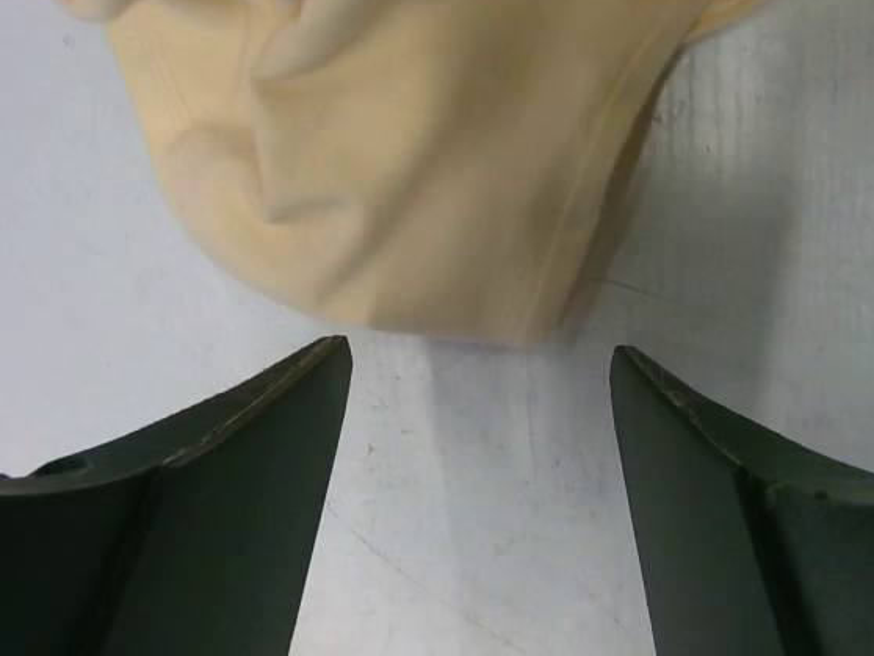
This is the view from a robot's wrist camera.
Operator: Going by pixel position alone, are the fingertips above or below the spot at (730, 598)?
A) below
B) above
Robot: B
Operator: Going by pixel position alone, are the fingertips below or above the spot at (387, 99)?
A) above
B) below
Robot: B
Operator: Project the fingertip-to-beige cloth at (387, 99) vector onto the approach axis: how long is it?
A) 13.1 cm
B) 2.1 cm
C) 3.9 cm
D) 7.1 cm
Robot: C
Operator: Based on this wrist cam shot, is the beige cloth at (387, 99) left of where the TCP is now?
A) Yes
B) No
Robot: A
